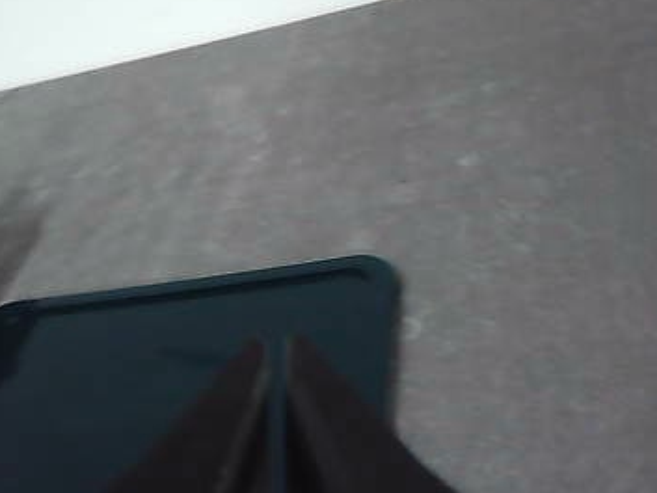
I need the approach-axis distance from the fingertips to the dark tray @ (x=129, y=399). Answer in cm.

25.6 centimetres

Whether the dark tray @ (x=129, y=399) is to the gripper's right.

no

